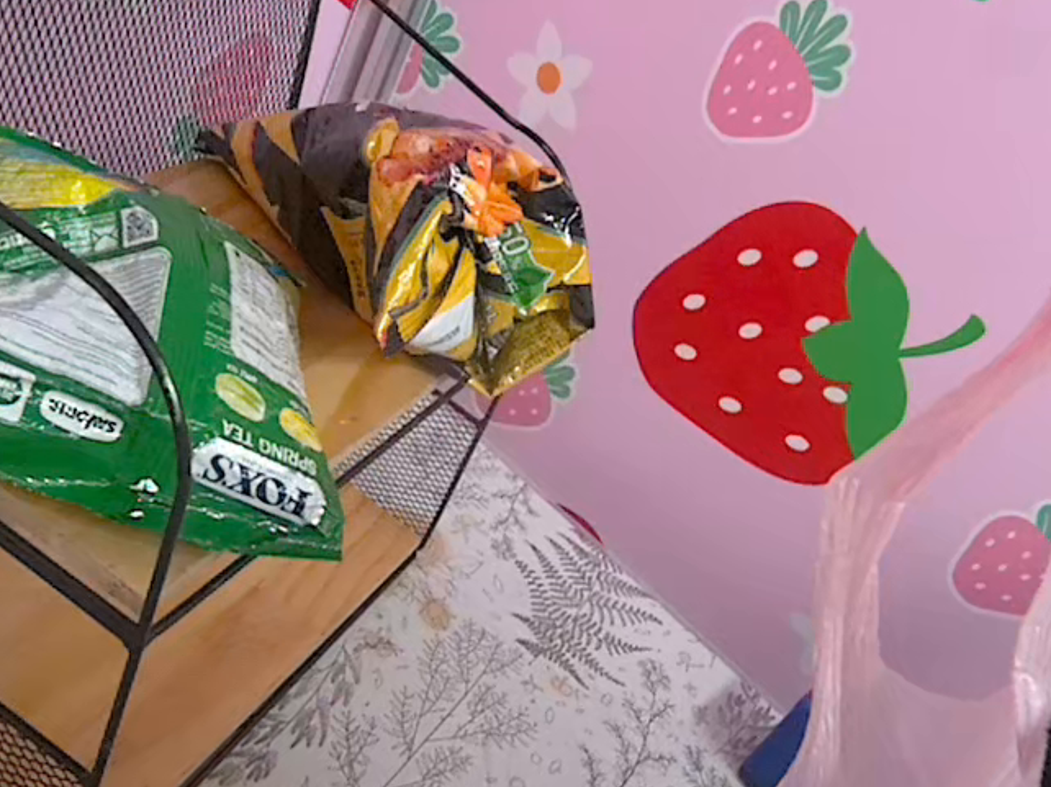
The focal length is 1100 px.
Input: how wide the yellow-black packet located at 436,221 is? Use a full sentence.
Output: The real width of the yellow-black packet located at 436,221 is roughly 135 mm.
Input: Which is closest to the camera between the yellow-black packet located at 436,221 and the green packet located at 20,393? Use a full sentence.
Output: Between the yellow-black packet located at 436,221 and the green packet located at 20,393, the one closer to the camera is the green packet.
